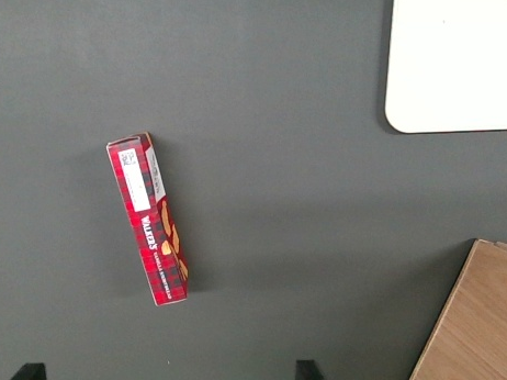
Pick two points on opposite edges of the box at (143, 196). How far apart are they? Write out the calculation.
Actual size ≈ 21.9 cm
Endpoints: (127, 138), (173, 303)
Apparent size = sqrt((173 - 127)^2 + (303 - 138)^2) = 171 px
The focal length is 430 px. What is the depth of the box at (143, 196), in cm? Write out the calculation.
Distance = focal length * actual size / apparent size = 430 * 21.9 / 171 = 55.1 cm
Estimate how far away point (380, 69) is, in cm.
55.3
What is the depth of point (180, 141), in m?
0.588
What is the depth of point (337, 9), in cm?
53.3
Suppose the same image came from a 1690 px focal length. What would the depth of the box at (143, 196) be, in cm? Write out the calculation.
Distance = focal length * actual size / apparent size = 1690 * 21.9 / 171 = 216.4 cm
